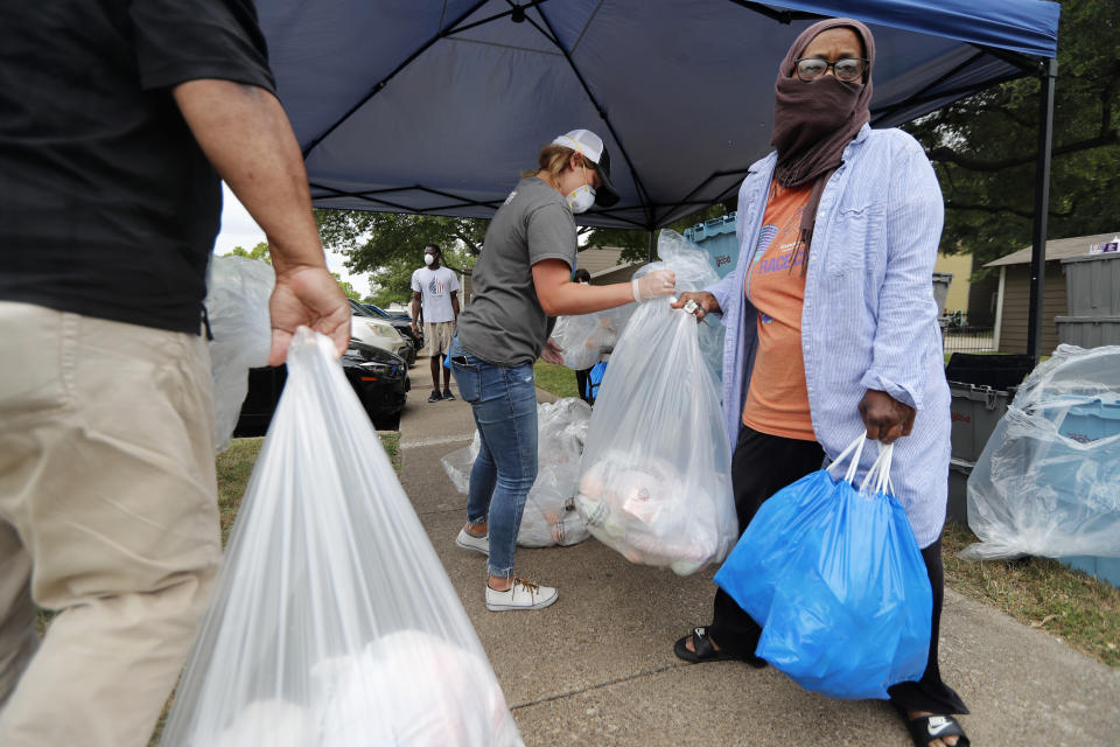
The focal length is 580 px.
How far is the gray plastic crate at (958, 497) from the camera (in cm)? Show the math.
Endpoints: (962, 459), (955, 526)
Physical span ≈ 33.5 cm
Apparent span = √((962 - 955)² + (526 - 459)²) = 67 px
Depth = focal length × physical span / apparent span = 580 × 33.5 / 67 = 290.0 cm
